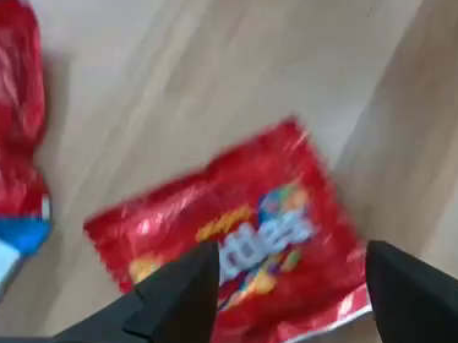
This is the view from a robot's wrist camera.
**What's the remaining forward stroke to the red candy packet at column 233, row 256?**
2.2 centimeters

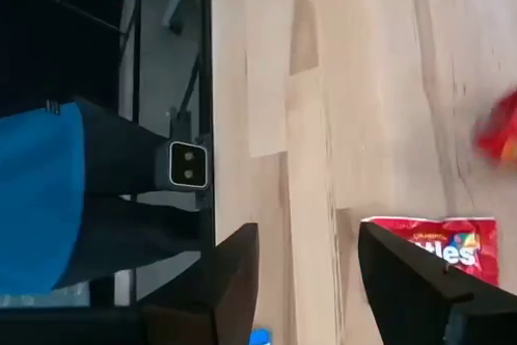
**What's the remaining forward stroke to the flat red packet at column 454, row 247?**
9.1 centimeters

